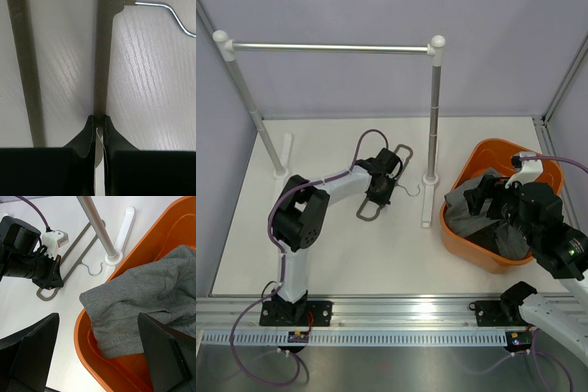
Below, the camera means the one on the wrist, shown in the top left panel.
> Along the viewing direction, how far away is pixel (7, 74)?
5.1 inches.
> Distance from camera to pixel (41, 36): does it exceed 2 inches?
Yes.
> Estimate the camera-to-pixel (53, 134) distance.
6.1 inches.
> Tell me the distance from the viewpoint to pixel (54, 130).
6.0 inches.
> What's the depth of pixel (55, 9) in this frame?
4.3 inches.
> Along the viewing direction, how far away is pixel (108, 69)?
5.0 inches.
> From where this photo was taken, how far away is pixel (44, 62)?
4.9 inches.
